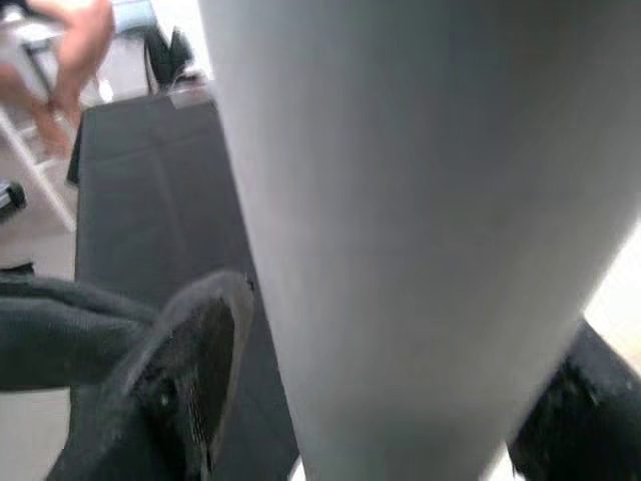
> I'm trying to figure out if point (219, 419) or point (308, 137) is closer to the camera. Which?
Point (308, 137).
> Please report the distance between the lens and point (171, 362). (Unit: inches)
2.5 inches.
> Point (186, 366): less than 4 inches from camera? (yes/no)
Yes.
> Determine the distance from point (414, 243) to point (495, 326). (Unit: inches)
0.7 inches.
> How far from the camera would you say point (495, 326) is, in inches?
2.2 inches.
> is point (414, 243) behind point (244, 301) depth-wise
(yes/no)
No.
